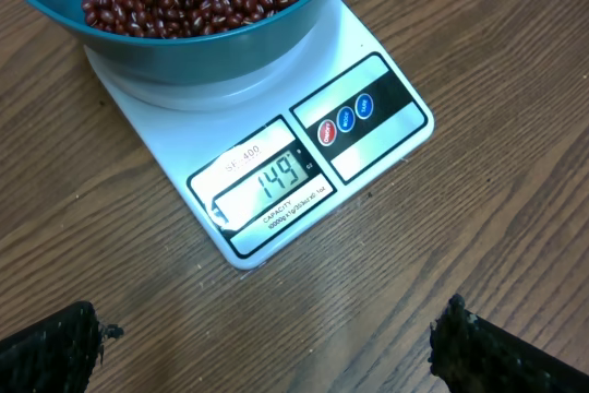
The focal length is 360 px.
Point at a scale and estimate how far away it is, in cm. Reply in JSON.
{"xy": [382, 121], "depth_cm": 21.3}
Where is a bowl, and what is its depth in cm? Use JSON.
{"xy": [197, 55], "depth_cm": 13.7}
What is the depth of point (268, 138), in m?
0.206
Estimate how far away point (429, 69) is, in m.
0.240
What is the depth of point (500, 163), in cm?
22.6
